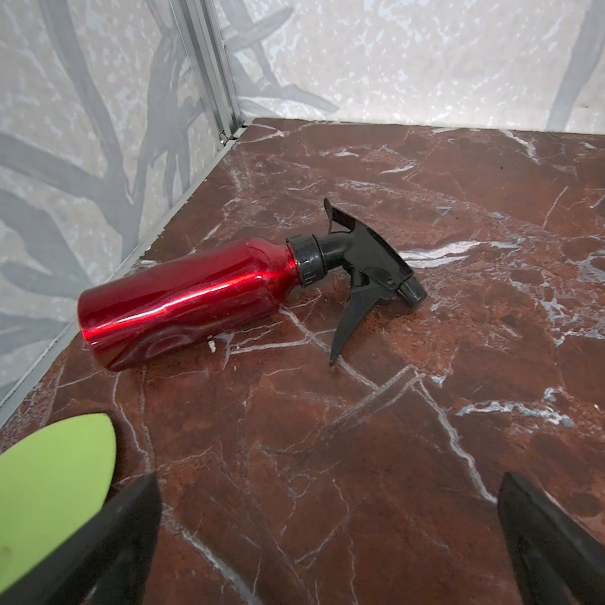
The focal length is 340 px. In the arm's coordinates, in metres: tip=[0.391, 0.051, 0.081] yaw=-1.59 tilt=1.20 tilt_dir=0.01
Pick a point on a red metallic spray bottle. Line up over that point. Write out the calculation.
Red metallic spray bottle: pixel (187, 304)
Spot straight below the gripper: (338, 545)
Error right in the image ≈ -0.080 m
Error up in the image ≈ 0.102 m
Image right, in the arm's axes = (cos(yaw), sin(yaw)) = (cos(-1.59), sin(-1.59)) = (-0.019, -1.000)
Image up, in the arm's axes = (-sin(yaw), cos(yaw)) = (1.000, -0.019)
Move = error right · image right + error up · image up = -0.080 · (-0.019, -1.000) + 0.102 · (1.000, -0.019) = (0.104, 0.078) m
Target = tip + move = (0.391, 0.051) + (0.104, 0.078) = (0.495, 0.129) m
Length of the move = √(0.104² + 0.078²) = 0.130 m
Lined up before the move (within 0.02 m)? 0.130 ≥ 0.02, so no
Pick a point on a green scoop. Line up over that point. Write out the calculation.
Green scoop: pixel (3, 513)
Spot straight below the gripper: (338, 545)
Error right in the image ≈ -0.158 m
Error up in the image ≈ 0.015 m
Image right, in the arm's axes = (cos(yaw), sin(yaw)) = (cos(-1.59), sin(-1.59)) = (-0.019, -1.000)
Image up, in the arm's axes = (-sin(yaw), cos(yaw)) = (1.000, -0.019)
Move = error right · image right + error up · image up = -0.158 · (-0.019, -1.000) + 0.015 · (1.000, -0.019) = (0.018, 0.158) m
Target = tip + move = (0.391, 0.051) + (0.018, 0.158) = (0.409, 0.209) m
Length of the move = √(0.018² + 0.158²) = 0.159 m
Lined up before the move (within 0.02 m)? 0.159 ≥ 0.02, so no
